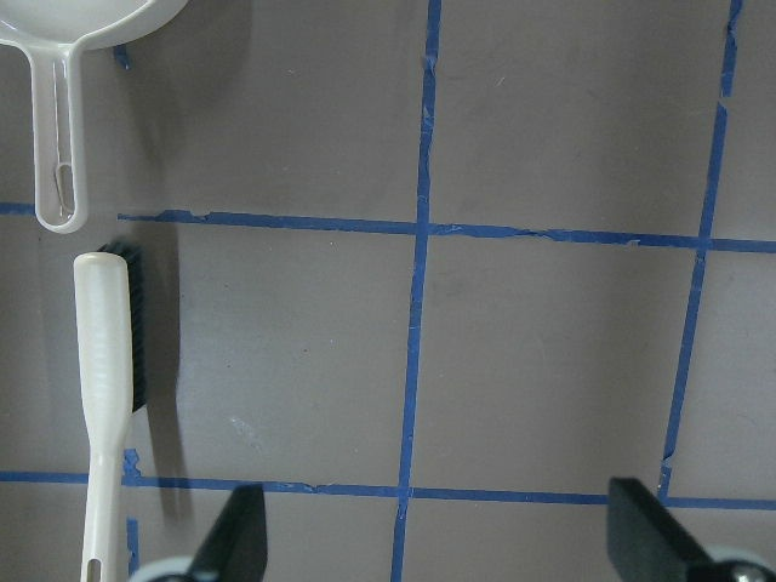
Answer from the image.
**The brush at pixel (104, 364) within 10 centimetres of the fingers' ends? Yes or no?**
No

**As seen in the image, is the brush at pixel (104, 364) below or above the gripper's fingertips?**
Above

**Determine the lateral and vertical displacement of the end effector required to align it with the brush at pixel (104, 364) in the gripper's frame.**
22.9 centimetres left / 2.7 centimetres down

